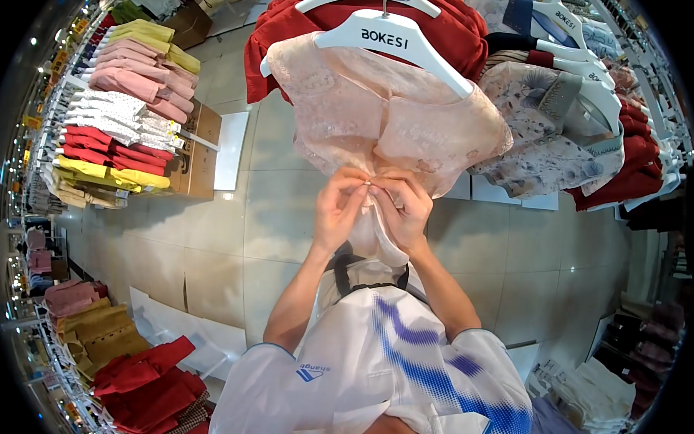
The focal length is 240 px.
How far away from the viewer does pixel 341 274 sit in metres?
0.554

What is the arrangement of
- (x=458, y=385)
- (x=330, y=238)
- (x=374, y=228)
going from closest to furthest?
1. (x=458, y=385)
2. (x=330, y=238)
3. (x=374, y=228)

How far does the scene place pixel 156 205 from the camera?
5.334 feet

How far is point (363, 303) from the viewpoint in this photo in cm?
40.7

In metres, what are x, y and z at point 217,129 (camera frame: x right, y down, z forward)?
(-1.006, -0.686, 1.548)

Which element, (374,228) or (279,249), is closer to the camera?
(374,228)

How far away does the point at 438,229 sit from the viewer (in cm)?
144.5

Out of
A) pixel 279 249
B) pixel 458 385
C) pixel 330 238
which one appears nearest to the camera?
pixel 458 385

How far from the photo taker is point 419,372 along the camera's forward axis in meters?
0.228

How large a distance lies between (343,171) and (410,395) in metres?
0.299

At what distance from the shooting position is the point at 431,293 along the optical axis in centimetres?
38.0

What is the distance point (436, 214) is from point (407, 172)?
49.37 inches

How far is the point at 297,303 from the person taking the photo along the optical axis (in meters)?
0.373

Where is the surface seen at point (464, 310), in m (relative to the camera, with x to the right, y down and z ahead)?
(0.214, 0.168, 0.365)

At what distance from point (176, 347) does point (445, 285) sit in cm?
125.7

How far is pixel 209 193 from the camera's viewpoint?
150.2 cm

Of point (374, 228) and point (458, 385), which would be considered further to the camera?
point (374, 228)

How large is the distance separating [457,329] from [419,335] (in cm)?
11.2

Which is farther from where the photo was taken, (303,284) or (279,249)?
(279,249)

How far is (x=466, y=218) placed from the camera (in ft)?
4.680

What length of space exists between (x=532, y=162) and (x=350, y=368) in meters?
0.666

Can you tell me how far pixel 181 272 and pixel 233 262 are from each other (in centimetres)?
58.8

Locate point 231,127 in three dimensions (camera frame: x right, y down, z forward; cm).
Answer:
(-90.1, -69.9, 158.9)
